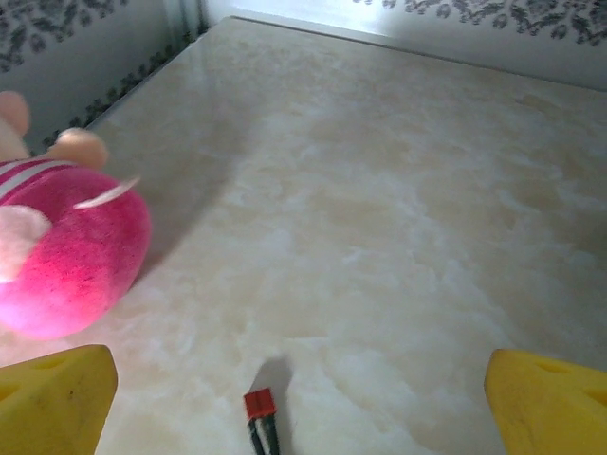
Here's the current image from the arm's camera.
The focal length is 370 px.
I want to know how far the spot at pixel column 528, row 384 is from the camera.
~0.079 metres.

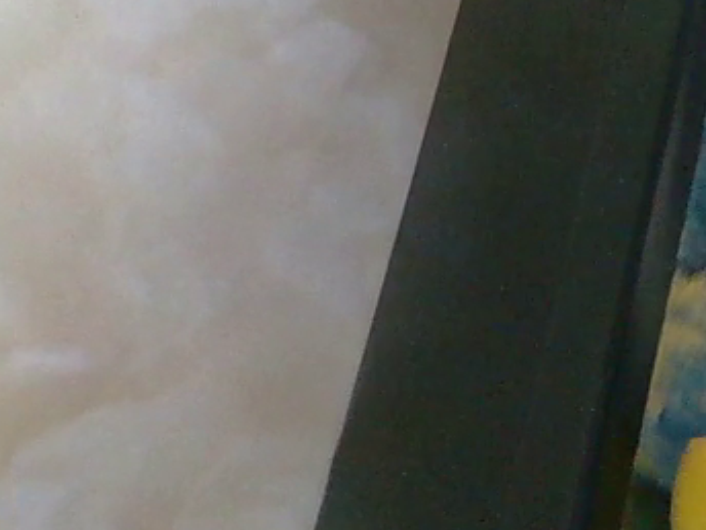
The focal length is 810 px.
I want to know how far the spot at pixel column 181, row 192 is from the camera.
~0.165 metres.

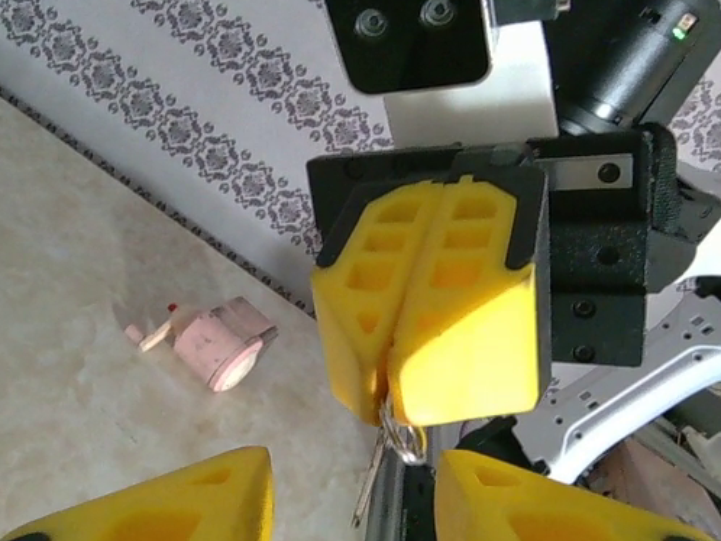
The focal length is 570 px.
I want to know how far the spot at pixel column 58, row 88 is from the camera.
~0.745 metres.

